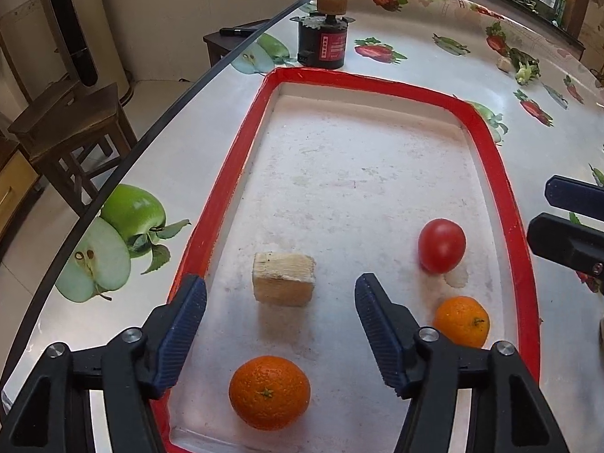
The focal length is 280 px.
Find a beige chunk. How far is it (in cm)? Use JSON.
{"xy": [282, 275], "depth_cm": 13.2}
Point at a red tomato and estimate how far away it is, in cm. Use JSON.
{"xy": [440, 246], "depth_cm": 14.0}
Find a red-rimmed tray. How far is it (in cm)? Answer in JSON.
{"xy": [244, 149], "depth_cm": 19.5}
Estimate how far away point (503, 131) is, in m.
0.246
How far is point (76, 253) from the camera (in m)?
0.148
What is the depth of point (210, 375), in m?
0.127
